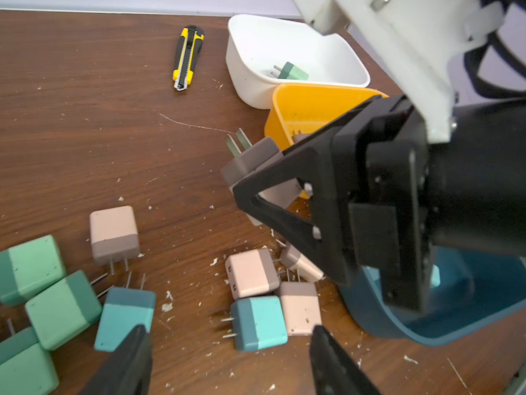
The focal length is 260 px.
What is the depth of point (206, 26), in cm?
53.5
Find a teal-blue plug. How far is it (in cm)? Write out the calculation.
Position in the image: (130, 304)
Edges: (102, 310), (153, 315)
Size in pixels = sqrt((153 - 102)^2 + (315 - 310)^2) = 51 px
True size ≈ 4.1 cm
Depth = focal length * true size / size in pixels = 260 * 4.1 / 51 = 20.9 cm
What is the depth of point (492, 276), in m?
0.344
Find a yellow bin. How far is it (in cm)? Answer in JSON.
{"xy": [308, 106], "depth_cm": 42.3}
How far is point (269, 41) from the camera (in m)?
0.505
